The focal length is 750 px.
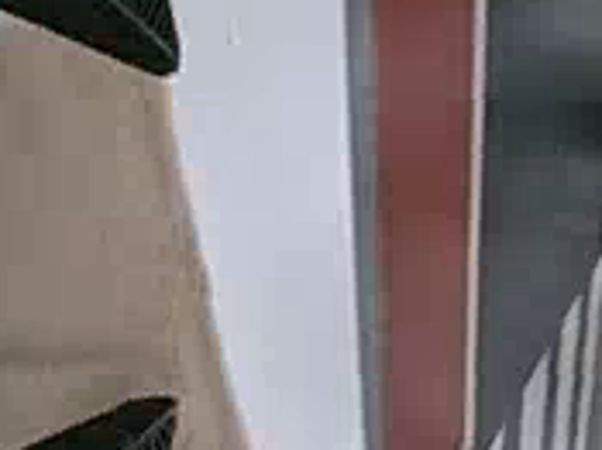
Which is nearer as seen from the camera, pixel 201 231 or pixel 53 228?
pixel 53 228

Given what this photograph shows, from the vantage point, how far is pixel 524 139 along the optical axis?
387.4 cm

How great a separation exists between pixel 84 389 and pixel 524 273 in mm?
4142

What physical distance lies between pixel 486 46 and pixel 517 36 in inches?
16.73

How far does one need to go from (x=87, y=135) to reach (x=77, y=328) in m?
0.093

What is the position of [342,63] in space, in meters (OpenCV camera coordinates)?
(0.031, -0.115, 0.538)

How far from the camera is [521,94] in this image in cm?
368.1

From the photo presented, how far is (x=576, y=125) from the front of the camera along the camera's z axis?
4.750m

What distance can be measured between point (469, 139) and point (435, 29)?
626mm

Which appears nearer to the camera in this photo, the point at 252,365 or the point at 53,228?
the point at 53,228

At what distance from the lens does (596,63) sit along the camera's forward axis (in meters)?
4.998

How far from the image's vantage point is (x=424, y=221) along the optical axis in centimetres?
300.7

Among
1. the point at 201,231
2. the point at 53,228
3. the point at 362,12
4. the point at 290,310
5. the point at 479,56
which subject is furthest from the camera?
the point at 479,56

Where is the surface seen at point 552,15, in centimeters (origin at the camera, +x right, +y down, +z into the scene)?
(137.3, -116.3, 392.8)

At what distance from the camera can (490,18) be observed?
10.368 feet

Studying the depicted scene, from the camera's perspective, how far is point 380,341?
9.608 feet

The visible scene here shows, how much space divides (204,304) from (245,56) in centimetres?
14.7

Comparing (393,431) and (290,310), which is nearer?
(290,310)

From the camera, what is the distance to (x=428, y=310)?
3193 mm

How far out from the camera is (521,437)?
4.665 m

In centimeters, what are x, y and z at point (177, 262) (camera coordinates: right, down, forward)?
(-6.5, 2.1, 43.3)

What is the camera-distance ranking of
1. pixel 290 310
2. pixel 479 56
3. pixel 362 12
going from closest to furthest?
1. pixel 290 310
2. pixel 362 12
3. pixel 479 56

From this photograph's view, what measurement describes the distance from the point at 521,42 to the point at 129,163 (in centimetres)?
348.8
